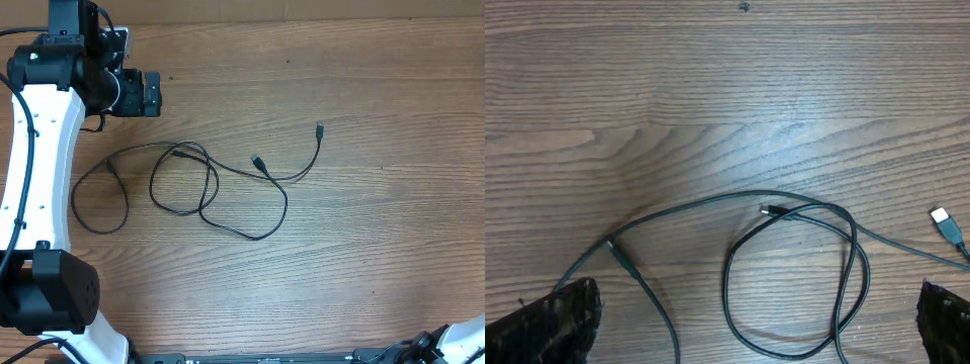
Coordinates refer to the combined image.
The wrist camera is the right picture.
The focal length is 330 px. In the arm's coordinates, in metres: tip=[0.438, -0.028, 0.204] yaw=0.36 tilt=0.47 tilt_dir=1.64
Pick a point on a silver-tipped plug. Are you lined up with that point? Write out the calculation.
Silver-tipped plug: at (941, 216)
Going straight down, the gripper lands at: (730, 216)
Offset right in the picture ≈ 0.212 m
Offset up in the picture ≈ -0.002 m
Picture right, in the arm's axes = (cos(yaw), sin(yaw)) = (cos(0.36), sin(0.36)) = (0.936, 0.352)
Picture up, in the arm's axes = (-sin(yaw), cos(yaw)) = (-0.352, 0.936)
Move = offset right · picture right + offset up · picture up = 0.212 · (0.936, 0.352) + (-0.002) · (-0.352, 0.936) = (0.199, 0.073) m
New position = tip + move = (0.438, -0.028) + (0.199, 0.073) = (0.637, 0.045) m
Distance to move = √(0.199² + 0.073²) = 0.212 m
Lined up (within 0.02 m)? 0.212 ≥ 0.02, so no
